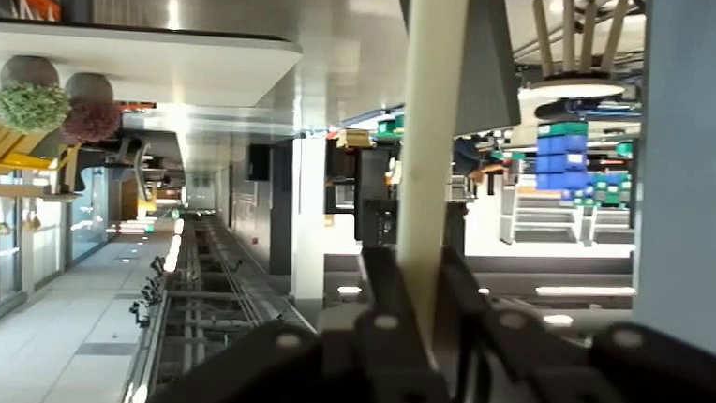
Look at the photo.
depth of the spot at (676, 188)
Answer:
about 2.73 meters
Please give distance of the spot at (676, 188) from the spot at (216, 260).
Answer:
about 6.43 meters
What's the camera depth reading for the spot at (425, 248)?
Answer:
about 0.15 meters
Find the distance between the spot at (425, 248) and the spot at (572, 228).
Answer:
about 7.79 meters
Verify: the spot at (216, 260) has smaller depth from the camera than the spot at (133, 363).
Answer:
no
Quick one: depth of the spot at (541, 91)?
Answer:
about 3.32 meters
